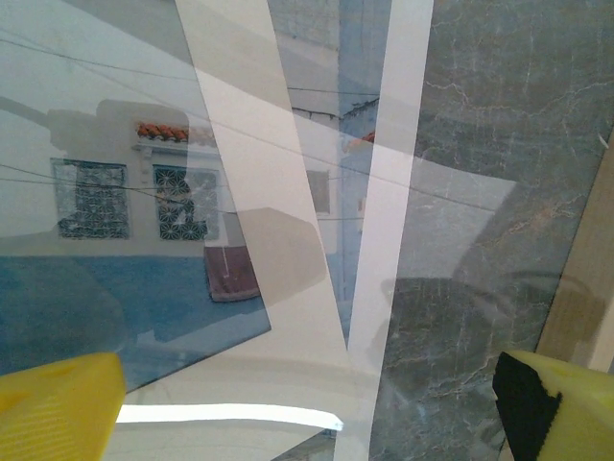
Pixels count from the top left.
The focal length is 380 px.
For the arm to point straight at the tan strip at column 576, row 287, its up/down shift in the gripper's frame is 0.035 m down.
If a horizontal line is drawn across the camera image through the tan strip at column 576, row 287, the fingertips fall below it.
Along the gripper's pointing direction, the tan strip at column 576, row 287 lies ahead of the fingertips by 0.089 m.
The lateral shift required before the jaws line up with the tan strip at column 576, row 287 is 0.135 m right.
